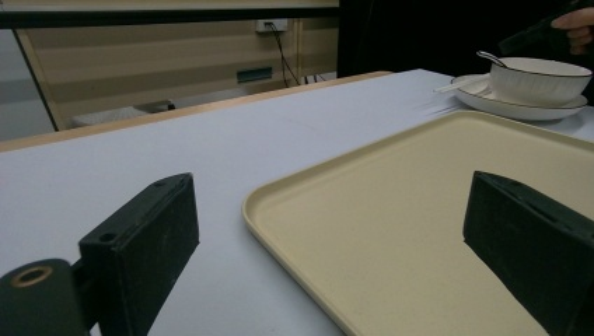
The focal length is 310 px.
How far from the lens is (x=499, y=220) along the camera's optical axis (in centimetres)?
8.1

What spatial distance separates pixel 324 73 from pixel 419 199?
162.5 centimetres

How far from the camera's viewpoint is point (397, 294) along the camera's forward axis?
0.179m

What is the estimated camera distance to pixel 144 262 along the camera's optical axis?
0.220 feet

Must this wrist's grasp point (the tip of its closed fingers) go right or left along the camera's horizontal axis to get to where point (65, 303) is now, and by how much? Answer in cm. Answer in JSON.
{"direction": "left", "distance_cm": 4.9}

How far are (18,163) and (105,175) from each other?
0.103 metres

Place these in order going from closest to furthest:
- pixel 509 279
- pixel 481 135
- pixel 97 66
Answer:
pixel 509 279, pixel 481 135, pixel 97 66

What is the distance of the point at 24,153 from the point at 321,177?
12.65 inches

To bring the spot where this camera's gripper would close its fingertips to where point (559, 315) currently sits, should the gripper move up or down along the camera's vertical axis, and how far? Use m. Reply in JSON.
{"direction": "down", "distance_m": 0.024}

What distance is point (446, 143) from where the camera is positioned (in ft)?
1.171

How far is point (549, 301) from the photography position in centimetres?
6.7

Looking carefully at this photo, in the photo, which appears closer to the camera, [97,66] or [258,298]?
[258,298]

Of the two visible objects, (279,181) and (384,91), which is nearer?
(279,181)

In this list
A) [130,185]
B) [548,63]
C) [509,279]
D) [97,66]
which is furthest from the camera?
[97,66]

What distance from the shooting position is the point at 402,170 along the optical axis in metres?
0.303

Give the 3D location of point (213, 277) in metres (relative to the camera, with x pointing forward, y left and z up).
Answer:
(0.189, 0.052, -0.068)

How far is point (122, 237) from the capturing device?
0.062 metres

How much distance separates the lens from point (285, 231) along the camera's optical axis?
8.82 inches

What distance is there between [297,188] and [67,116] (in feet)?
4.230

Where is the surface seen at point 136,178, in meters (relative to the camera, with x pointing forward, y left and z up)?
(0.286, 0.152, -0.010)

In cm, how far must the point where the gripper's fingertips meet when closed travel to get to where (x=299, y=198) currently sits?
14.8

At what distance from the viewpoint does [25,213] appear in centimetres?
23.9

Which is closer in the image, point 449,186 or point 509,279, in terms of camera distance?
point 509,279

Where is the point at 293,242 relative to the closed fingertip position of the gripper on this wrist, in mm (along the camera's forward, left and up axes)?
(101, 12, -45)

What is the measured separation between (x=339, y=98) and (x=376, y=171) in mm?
239

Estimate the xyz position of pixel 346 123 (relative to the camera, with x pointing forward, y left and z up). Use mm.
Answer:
(411, -67, 60)

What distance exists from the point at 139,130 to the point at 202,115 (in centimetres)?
8.5
